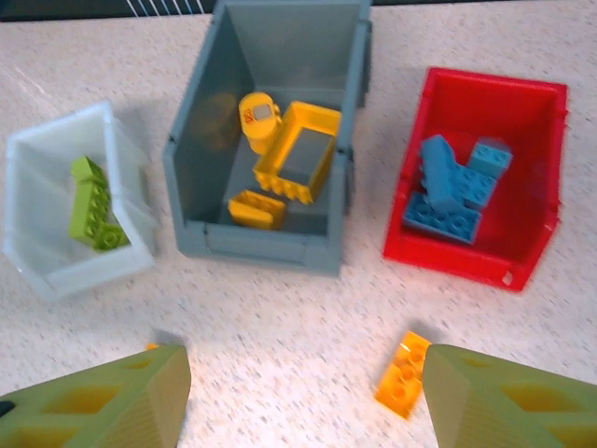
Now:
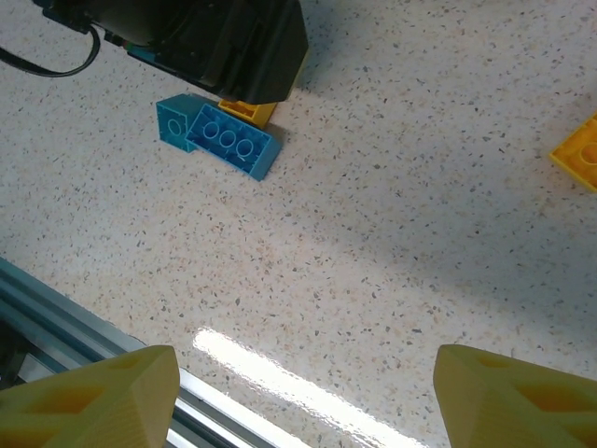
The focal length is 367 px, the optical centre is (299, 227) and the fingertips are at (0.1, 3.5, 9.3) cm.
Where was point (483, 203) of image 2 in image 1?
[344, 433]
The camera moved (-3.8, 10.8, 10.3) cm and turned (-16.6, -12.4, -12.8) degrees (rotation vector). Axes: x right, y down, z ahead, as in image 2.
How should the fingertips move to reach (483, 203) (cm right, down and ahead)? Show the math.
In image 1: (344, 433)
Lens distortion: small
Corrected for the turn = (344, 433) rotated by (16.6, 12.4, 12.8) degrees = (385, 328)
Disparity in y = 328 - 203 = 125 px
Pixels from centre = 328 - 227 = 101 px
Depth = (focal length * move down - pixels from centre * move ahead) / disparity = (367 * 10.8 - 101 * 10.3) / 125 = (3963.6 - 1040.3) / 125 = 2923.3 / 125 = 23.4 cm
Right of the camera = (x - centre x) * depth / focal length = (483 - 299) * 23.4 / 367 = 11.7 cm
Down from the camera = (y - centre y) * depth / focal length = (203 - 227) * 23.4 / 367 = -1.5 cm
From the fingertips = (right, down, depth) - fingertips = (11.7, -1.5, 23.4) - (0.1, 3.5, 9.3) = (11.6, -5.0, 14.1) cm
If I closed now, would that point be between the fingertips? no
